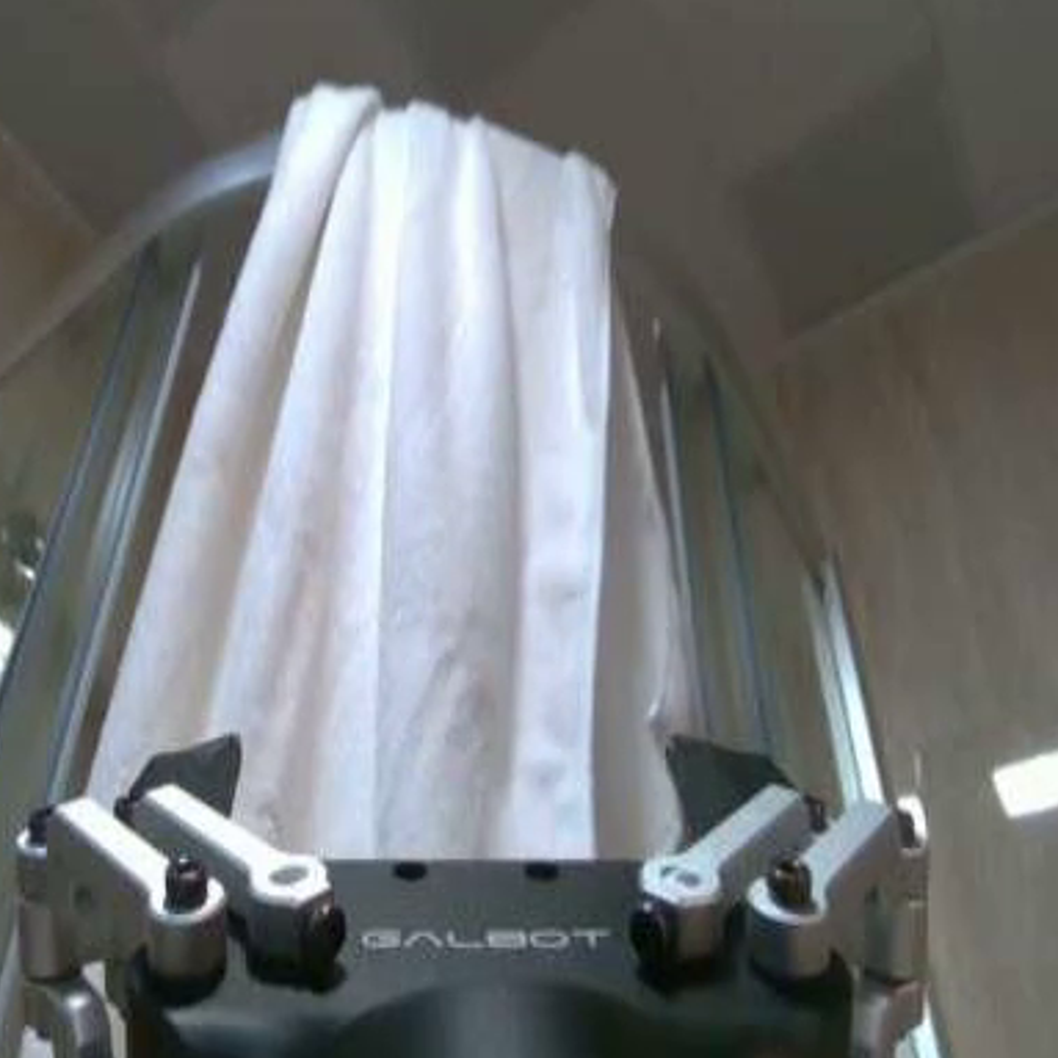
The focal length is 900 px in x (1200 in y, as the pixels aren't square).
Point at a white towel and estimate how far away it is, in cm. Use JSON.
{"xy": [410, 587], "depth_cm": 57.9}
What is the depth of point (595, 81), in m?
1.280
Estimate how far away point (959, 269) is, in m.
1.384
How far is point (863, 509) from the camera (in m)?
1.303
